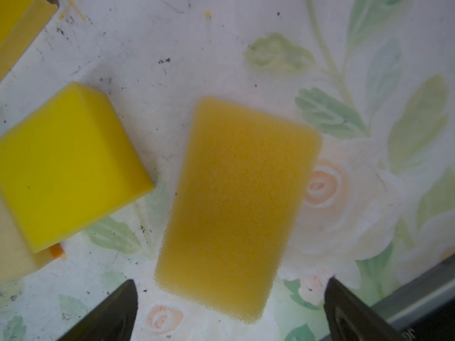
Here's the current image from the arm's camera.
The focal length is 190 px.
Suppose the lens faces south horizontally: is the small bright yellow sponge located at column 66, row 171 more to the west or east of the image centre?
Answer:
east
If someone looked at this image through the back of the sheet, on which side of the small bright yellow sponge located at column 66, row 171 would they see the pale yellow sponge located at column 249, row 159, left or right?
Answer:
left
